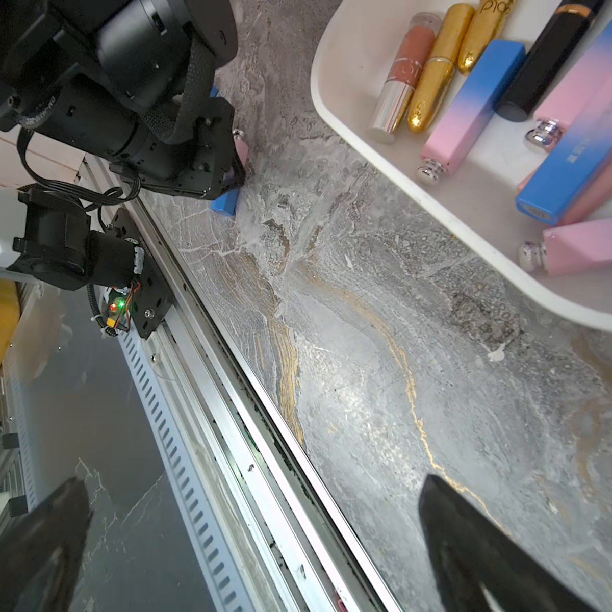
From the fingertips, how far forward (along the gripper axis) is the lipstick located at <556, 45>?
167 mm
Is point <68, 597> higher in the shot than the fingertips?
no
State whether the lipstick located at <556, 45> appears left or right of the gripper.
right
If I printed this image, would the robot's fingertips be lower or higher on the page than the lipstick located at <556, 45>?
lower
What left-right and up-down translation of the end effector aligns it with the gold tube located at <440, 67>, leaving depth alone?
right: 117 mm, up: 117 mm
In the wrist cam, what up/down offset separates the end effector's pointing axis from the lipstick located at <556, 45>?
up: 122 mm
